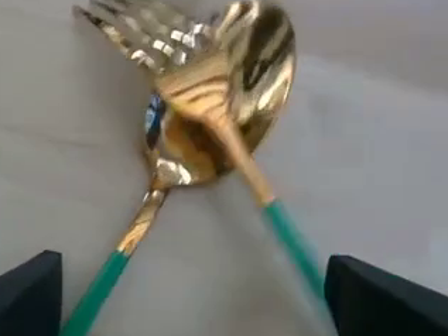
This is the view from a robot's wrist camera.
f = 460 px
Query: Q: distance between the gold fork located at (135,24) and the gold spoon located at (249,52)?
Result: About 0.034 m.
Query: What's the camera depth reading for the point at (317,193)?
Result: About 0.149 m.
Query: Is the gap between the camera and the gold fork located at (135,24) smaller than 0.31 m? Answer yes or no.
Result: Yes.
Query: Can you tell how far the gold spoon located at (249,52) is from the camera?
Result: About 0.134 m.
